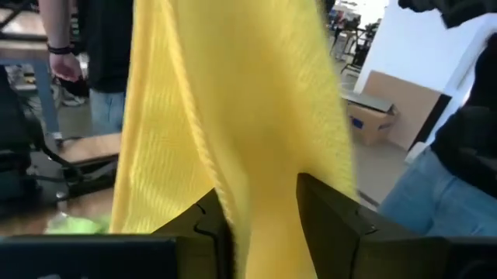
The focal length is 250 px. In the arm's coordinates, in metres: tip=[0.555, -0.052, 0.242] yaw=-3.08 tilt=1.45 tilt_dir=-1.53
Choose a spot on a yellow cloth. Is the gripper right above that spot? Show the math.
Yellow cloth: pixel (272, 94)
Spot straight below the gripper: (259, 243)
Gap right in the image ≈ -0.006 m (as if seen from straight overhead; perspective puts the point's pixel right of the landing spot)
Gap up in the image ≈ 0.021 m
Image right, in the arm's axes = (cos(yaw), sin(yaw)) = (cos(-3.08), sin(-3.08)) = (-0.998, -0.062)
Image up, in the arm's axes = (-sin(yaw), cos(yaw)) = (0.062, -0.998)
Move = gap right · image right + gap up · image up = -0.006 · (-0.998, -0.062) + 0.021 · (0.062, -0.998) = (0.007, -0.021) m
Target = tip + move = (0.555, -0.052) + (0.007, -0.021) = (0.562, -0.073) m
Length of the move = √(0.007² + (-0.021)²) = 0.022 m
Lined up (within 0.02 m)? 0.022 ≥ 0.02, so no
